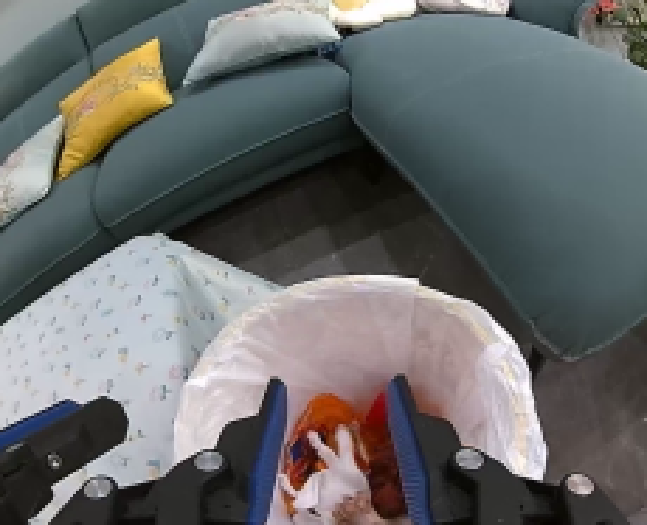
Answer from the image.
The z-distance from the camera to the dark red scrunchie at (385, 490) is 28.5 cm.
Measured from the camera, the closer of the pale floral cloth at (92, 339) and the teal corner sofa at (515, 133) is the pale floral cloth.
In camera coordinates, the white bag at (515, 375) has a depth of 21.4 cm.
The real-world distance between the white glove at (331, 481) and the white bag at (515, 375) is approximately 21.6 cm.
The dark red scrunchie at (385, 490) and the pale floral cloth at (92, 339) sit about 36.0 cm from each other.
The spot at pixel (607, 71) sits 55.5 cm from the camera.
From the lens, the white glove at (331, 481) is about 32.4 cm away.
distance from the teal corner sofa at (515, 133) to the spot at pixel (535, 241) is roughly 18.5 cm
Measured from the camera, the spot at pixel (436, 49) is 74.6 cm away.
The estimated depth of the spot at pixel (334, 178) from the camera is 118.1 cm.
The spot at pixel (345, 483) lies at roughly 31.0 cm from the camera.
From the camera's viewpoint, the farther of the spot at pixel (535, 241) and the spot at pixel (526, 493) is the spot at pixel (535, 241).
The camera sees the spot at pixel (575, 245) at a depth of 36.4 cm.
